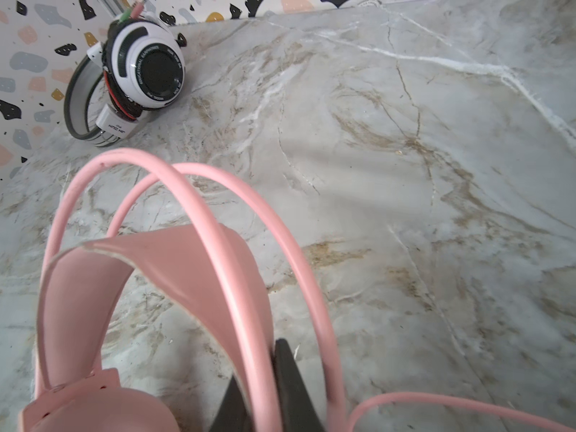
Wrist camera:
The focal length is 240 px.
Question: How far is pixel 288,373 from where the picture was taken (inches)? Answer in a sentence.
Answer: Pixel 288,373 appears at a camera distance of 2.9 in.

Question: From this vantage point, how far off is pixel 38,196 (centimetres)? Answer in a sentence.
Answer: Seen from the camera, pixel 38,196 lies at a depth of 36.5 cm.

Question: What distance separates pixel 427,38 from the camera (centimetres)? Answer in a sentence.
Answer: From the viewpoint of this photo, pixel 427,38 is 27.5 cm away.

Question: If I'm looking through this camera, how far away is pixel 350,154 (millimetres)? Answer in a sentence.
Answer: Pixel 350,154 has a depth from the camera of 238 mm.

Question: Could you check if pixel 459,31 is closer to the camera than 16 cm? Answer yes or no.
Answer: No.

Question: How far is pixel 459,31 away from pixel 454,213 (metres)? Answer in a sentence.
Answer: The real-world distance between pixel 459,31 and pixel 454,213 is approximately 0.200 m.

